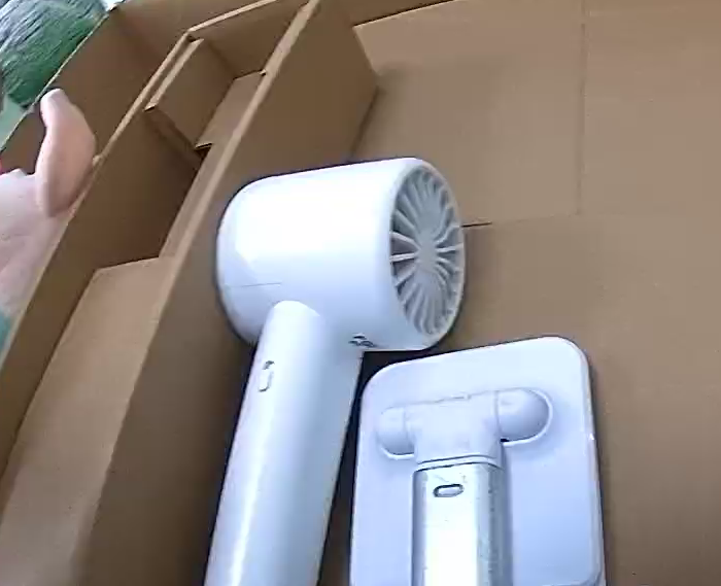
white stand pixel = (477, 547)
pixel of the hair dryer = (302, 382)
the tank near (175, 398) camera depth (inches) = Tank not visible.
